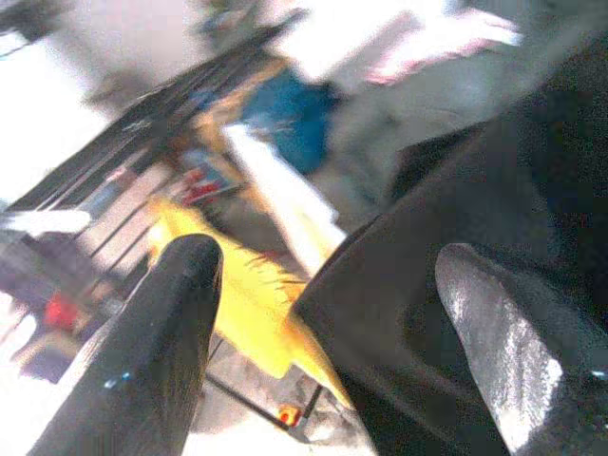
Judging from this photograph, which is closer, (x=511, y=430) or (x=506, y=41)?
(x=511, y=430)

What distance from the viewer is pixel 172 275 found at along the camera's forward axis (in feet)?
0.238

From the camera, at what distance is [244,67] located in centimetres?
67.1

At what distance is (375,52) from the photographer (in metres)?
0.944

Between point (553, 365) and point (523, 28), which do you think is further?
point (523, 28)

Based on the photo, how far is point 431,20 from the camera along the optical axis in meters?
0.899

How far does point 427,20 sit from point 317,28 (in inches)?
10.51

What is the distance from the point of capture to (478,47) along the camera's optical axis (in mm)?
812

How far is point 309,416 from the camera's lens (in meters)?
0.969

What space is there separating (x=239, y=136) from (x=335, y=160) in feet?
1.469

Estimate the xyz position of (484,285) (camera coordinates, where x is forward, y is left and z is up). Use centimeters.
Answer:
(8.1, -3.8, -1.2)

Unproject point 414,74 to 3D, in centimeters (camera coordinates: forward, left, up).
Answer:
(83.8, -23.6, 33.9)

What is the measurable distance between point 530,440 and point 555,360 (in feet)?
0.052

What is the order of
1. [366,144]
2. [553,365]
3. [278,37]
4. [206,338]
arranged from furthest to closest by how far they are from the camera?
[366,144]
[278,37]
[206,338]
[553,365]

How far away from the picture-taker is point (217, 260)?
0.295 feet

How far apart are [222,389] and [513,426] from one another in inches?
38.16

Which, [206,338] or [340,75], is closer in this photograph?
[206,338]

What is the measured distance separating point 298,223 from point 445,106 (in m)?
0.451

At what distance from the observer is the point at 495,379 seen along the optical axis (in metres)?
0.076

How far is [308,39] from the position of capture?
3.230 ft

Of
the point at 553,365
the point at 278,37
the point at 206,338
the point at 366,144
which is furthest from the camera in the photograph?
the point at 366,144

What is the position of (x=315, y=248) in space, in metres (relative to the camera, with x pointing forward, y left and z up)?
(0.561, -0.012, -0.030)

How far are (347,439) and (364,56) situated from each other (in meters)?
0.928
